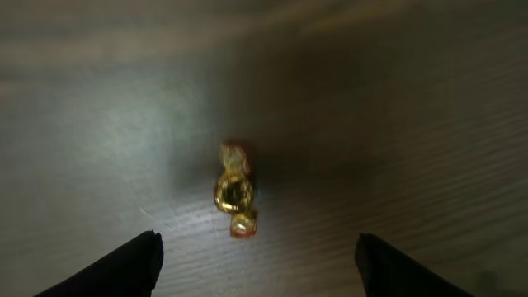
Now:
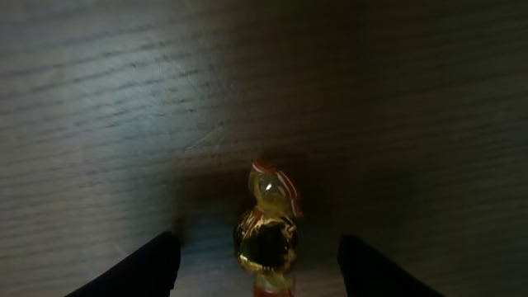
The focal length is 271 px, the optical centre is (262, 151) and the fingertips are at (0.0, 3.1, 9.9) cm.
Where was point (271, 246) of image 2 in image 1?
[235, 193]
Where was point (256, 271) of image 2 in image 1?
[229, 212]
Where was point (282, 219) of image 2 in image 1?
[240, 176]
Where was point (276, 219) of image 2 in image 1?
[237, 176]
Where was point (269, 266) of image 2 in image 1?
[235, 206]
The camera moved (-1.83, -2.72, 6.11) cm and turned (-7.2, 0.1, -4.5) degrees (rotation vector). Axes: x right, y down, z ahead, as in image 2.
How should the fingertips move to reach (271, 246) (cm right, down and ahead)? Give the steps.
In image 1: (235, 193)
Lens distortion: small
Without the rotation = (235, 193) rotated by (7.2, -0.1, 4.5) degrees = (233, 156)
Shift in y = 156 - 246 = -90 px
Pixels from centre = 156 - 151 = 5 px
Depth = (focal length * move down - pixels from centre * move ahead) / shift = (271 * (-2.72) - 5 * 6.11) / (-90) = (-737.12 - 30.55) / (-90) = -767.67 / (-90) = 8.5 cm
Right of the camera = (x - centre x) * depth / focal length = (271 - 262) * 8.5 / 271 = 0.3 cm
Down from the camera = (y - centre y) * depth / focal length = (246 - 151) * 8.5 / 271 = 3.0 cm
From the fingertips = (right, down, depth) - fingertips = (0.3, 3.0, 8.5) - (0.0, 3.1, 9.9) = (0.3, -0.1, -1.4) cm
Between the fingers? yes
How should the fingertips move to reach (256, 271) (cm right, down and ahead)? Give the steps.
In image 1: (229, 212)
Lens distortion: small
Without the rotation = (229, 212) rotated by (7.2, -0.1, 4.5) degrees = (226, 174)
Shift in y = 174 - 271 = -97 px
Pixels from centre = 174 - 151 = 23 px
Depth = (focal length * move down - pixels from centre * move ahead) / shift = (271 * (-2.72) - 23 * 6.11) / (-97) = (-737.12 - 140.53) / (-97) = -877.65 / (-97) = 9.0 cm
Right of the camera = (x - centre x) * depth / focal length = (256 - 262) * 9.0 / 271 = -0.2 cm
Down from the camera = (y - centre y) * depth / focal length = (271 - 151) * 9.0 / 271 = 4.0 cm
From the fingertips = (right, down, depth) - fingertips = (-0.2, 4.0, 9.0) - (0.0, 3.1, 9.9) = (-0.2, 0.9, -0.9) cm
Between the fingers? yes
